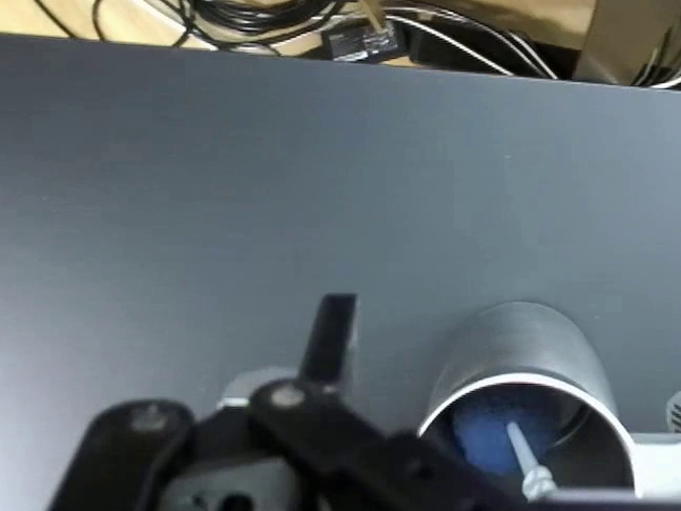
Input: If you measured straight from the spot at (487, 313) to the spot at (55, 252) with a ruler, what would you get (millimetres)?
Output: 307
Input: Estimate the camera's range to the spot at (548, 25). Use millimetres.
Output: 1204
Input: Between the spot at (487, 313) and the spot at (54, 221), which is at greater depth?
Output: spot at (54, 221)
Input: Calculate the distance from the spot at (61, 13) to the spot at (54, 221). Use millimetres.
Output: 994
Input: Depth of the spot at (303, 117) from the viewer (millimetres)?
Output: 522
